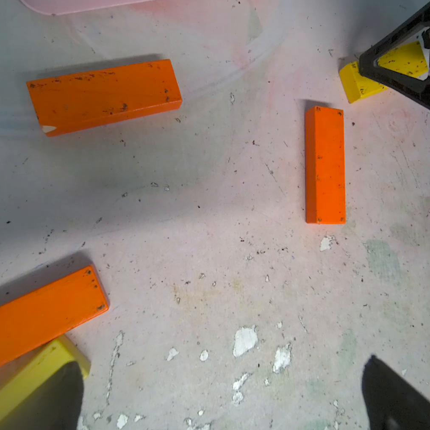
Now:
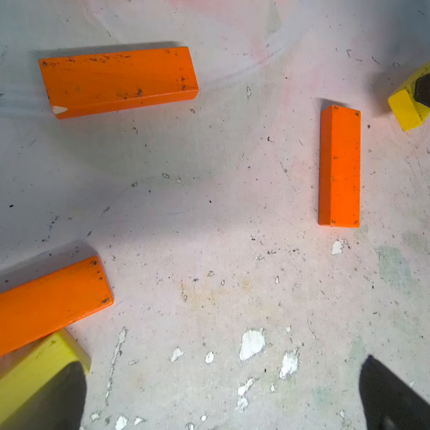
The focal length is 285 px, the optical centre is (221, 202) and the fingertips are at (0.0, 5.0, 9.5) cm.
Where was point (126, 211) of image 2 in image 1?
[118, 221]
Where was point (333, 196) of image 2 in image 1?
[318, 195]
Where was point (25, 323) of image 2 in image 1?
[26, 331]
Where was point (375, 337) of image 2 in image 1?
[366, 328]
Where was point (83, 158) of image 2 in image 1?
[74, 173]
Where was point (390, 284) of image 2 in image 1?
[379, 277]
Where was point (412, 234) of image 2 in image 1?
[400, 227]
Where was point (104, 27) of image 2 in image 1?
[88, 45]
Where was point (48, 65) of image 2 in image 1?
[35, 87]
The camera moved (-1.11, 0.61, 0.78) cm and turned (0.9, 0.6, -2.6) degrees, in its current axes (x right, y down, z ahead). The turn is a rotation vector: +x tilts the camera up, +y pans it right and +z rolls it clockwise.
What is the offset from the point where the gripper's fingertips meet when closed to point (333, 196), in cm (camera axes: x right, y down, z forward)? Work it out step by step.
Match in image 1: (318, 195)
Lens distortion: small
Corrected for the turn = (318, 195) rotated by (-0.9, -0.6, 2.6) degrees = (315, 204)
Disparity in x = 315 - 333 = -18 px
Pixels from centre = 315 - 221 = 94 px
Depth = (focal length * move right - pixels from centre * move ahead) / disparity = (285 * (-1.11) - 94 * 0.78) / (-18) = (-316.35 - 73.32) / (-18) = -389.67 / (-18) = 21.6 cm
Right of the camera = (x - centre x) * depth / focal length = (333 - 221) * 21.6 / 285 = 8.5 cm
Down from the camera = (y - centre y) * depth / focal length = (196 - 202) * 21.6 / 285 = -0.5 cm
Offset = (right, down, depth) - fingertips = (8.5, -0.5, 21.6) - (0.0, 5.0, 9.5) = (8.5, -5.5, 12.1) cm
Would closing now pinch that exact spot? no
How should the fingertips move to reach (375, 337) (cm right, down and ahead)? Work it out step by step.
Match in image 1: (366, 328)
Lens distortion: small
Corrected for the turn = (366, 328) rotated by (-0.9, -0.6, 2.6) degrees = (357, 339)
Disparity in x = 357 - 375 = -18 px
Pixels from centre = 357 - 221 = 136 px
Depth = (focal length * move right - pixels from centre * move ahead) / disparity = (285 * (-1.11) - 136 * 0.78) / (-18) = (-316.35 - 106.08) / (-18) = -422.43 / (-18) = 23.5 cm
Right of the camera ≈ 12.8 cm
Down from the camera ≈ 10.3 cm
Offset = (right, down, depth) - fingertips = (12.8, 10.3, 23.5) - (0.0, 5.0, 9.5) = (12.8, 5.3, 14.0) cm
Would closing now pinch that exact spot? no
